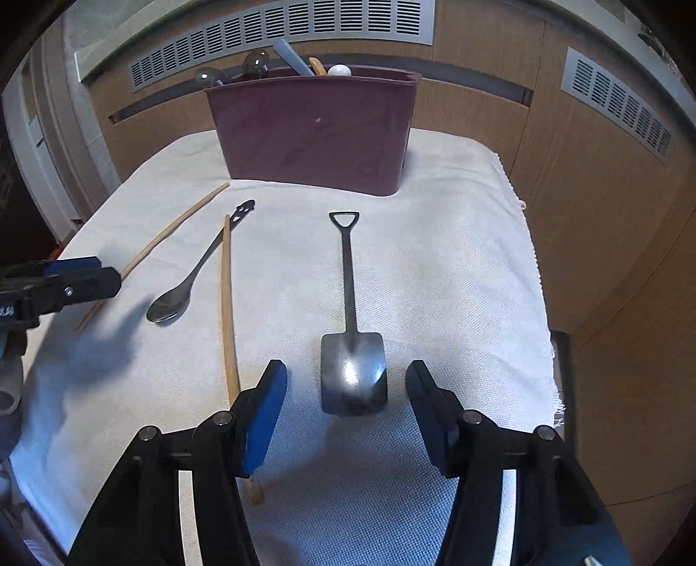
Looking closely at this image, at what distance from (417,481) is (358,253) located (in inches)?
5.53

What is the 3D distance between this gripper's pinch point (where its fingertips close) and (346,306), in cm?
3.8

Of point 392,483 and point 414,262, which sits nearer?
point 392,483

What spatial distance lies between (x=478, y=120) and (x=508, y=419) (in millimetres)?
379

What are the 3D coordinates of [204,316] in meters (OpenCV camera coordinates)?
(-0.088, 0.013, 0.149)

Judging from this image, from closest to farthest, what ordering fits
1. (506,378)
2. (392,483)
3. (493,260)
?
(392,483), (506,378), (493,260)

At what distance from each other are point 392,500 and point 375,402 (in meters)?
0.049

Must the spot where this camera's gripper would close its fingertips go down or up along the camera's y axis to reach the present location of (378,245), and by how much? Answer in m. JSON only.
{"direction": "up", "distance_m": 0.071}

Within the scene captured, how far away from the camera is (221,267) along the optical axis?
0.174m

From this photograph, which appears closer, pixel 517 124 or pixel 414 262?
pixel 414 262

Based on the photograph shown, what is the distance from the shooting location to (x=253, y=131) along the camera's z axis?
19.4 cm

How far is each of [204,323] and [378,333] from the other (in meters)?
0.103

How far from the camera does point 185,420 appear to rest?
4.38 inches

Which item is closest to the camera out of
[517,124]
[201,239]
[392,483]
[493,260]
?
[392,483]

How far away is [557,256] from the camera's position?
0.420 m

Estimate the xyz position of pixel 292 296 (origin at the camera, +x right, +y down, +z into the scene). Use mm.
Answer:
(-32, 0, 158)

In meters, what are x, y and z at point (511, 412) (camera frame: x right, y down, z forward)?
(0.084, 0.059, 0.108)

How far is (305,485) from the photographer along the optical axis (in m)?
0.097

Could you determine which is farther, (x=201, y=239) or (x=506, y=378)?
(x=201, y=239)

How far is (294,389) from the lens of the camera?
0.411 ft

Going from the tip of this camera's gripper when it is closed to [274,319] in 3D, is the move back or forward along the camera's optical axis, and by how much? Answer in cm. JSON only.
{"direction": "forward", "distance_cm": 1.9}

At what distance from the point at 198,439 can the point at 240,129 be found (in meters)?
0.239

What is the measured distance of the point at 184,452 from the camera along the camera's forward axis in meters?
0.063

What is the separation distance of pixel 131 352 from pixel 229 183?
0.616 ft

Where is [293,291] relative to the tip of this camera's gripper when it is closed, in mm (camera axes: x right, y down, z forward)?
(-33, -39, 31)

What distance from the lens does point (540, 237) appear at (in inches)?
15.94

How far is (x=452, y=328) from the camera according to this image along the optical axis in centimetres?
13.8
